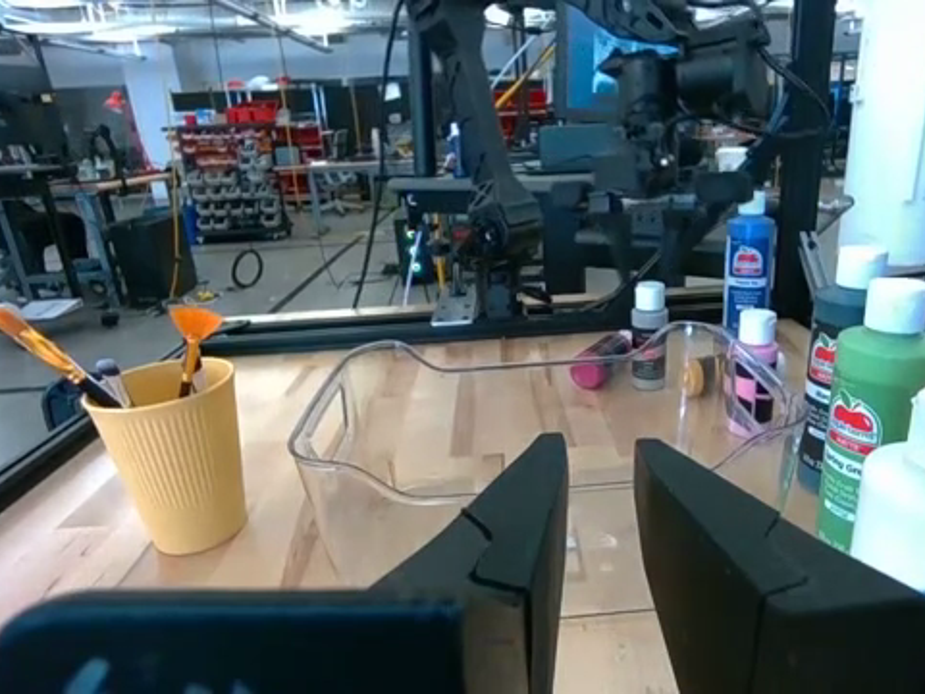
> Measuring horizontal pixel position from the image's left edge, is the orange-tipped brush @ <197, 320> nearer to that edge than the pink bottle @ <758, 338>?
yes
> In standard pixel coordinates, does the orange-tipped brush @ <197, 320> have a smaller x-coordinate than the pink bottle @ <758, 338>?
yes
